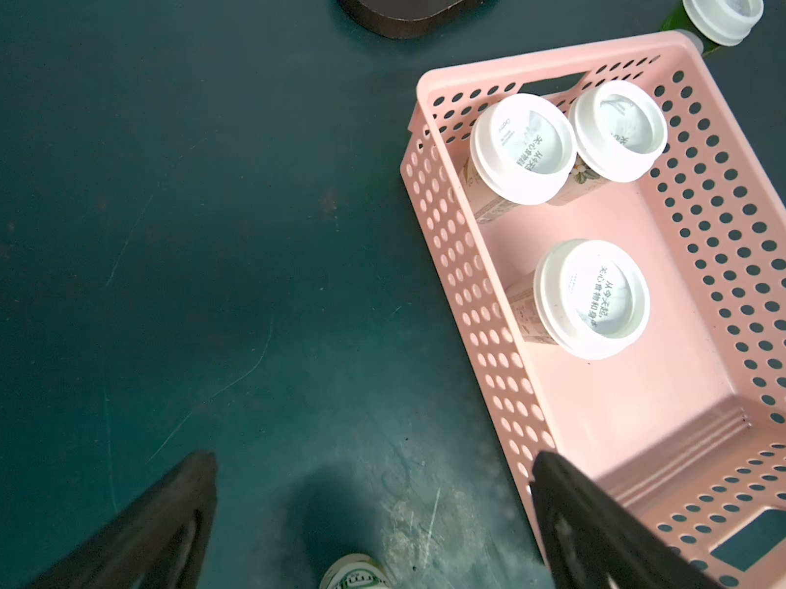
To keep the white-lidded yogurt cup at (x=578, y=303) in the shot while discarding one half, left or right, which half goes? left
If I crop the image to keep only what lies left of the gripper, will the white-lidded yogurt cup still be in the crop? no
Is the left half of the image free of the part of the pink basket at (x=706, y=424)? yes
